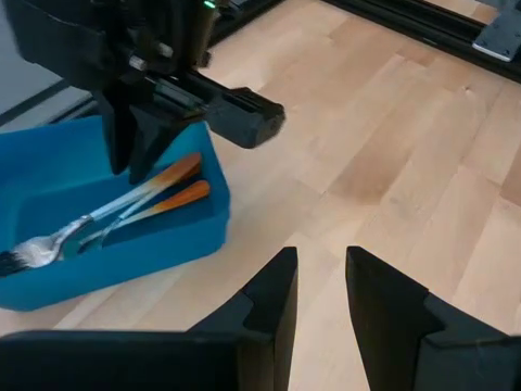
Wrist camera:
the blue bin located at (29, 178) sideways correction: 228 mm to the left
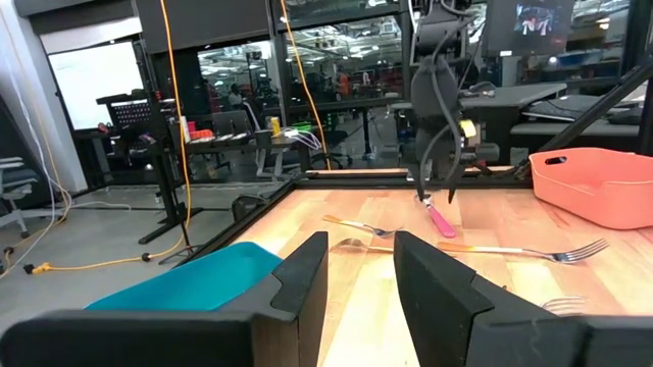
the blue bin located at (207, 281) sideways correction: 169 mm to the left
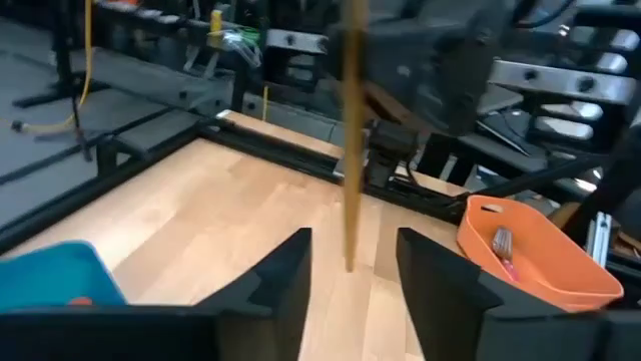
the blue bin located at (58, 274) sideways correction: 248 mm to the left
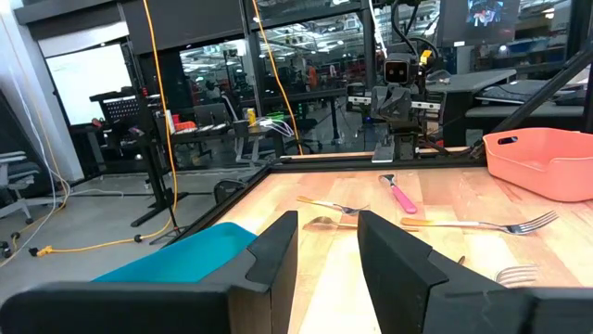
the blue bin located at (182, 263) sideways correction: 175 mm to the left
